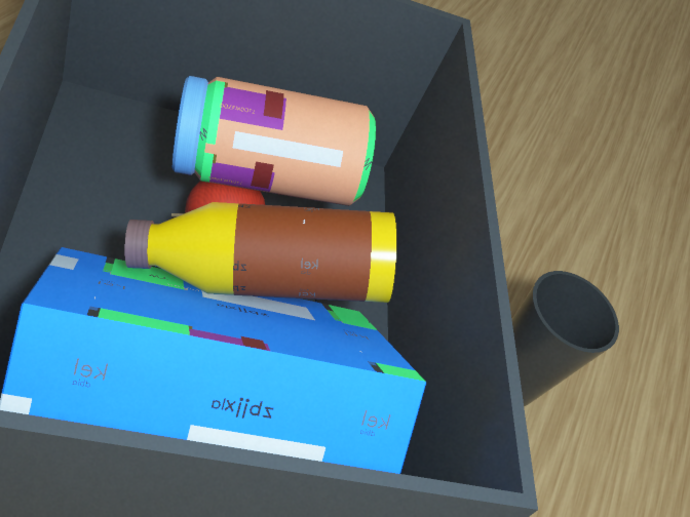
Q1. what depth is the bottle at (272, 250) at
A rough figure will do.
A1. 496mm

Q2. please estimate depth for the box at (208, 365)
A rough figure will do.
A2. 420mm

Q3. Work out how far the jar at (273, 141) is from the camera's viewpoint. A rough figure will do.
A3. 552mm

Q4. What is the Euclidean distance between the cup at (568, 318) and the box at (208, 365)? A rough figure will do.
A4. 323mm

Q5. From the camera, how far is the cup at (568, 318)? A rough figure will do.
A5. 636mm

